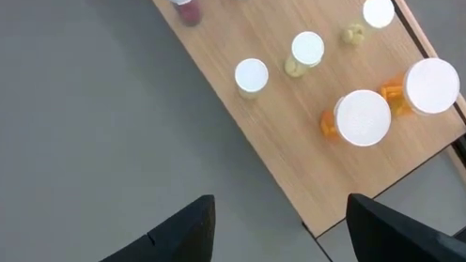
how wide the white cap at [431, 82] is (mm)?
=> approximately 44 millimeters
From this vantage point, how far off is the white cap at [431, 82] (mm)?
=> approximately 244 millimeters
